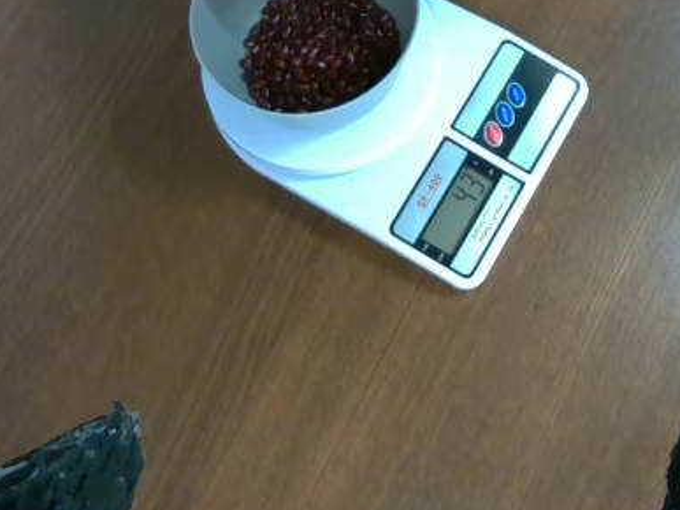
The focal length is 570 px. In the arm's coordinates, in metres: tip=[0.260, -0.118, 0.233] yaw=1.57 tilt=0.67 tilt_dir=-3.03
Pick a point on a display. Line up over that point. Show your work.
Display: pixel (461, 204)
Going straight down, the gripper lands at: (446, 397)
Gap right in the image ≈ 0.009 m
Gap up in the image ≈ 0.111 m
Image right, in the arm's axes = (cos(yaw), sin(yaw)) = (cos(1.57), sin(1.57)) = (0.001, 1.000)
Image up, in the arm's axes = (-sin(yaw), cos(yaw)) = (-1.000, 0.001)
Move = gap right × image right + gap up × image up = 0.009 × (0.001, 1.000) + 0.111 × (-1.000, 0.001) = (-0.111, 0.009) m
Goal = tip + move = (0.260, -0.118) + (-0.111, 0.009) = (0.149, -0.109) m
Length of the move = √((-0.111)² + 0.009²) = 0.111 m
Lined up to begin with (within 0.02 m)? 0.111 ≥ 0.02, so no
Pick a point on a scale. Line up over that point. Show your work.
Scale: pixel (426, 173)
Going straight down, the gripper lands at: (446, 397)
Gap right in the image ≈ -0.012 m
Gap up in the image ≈ 0.129 m
Image right, in the arm's axes = (cos(yaw), sin(yaw)) = (cos(1.57), sin(1.57)) = (0.001, 1.000)
Image up, in the arm's axes = (-sin(yaw), cos(yaw)) = (-1.000, 0.001)
Move = gap right × image right + gap up × image up = -0.012 × (0.001, 1.000) + 0.129 × (-1.000, 0.001) = (-0.129, -0.012) m
Goal = tip + move = (0.260, -0.118) + (-0.129, -0.012) = (0.131, -0.130) m
Length of the move = √((-0.129)² + (-0.012)²) = 0.130 m
Lined up to begin with (within 0.02 m)? 0.130 ≥ 0.02, so no
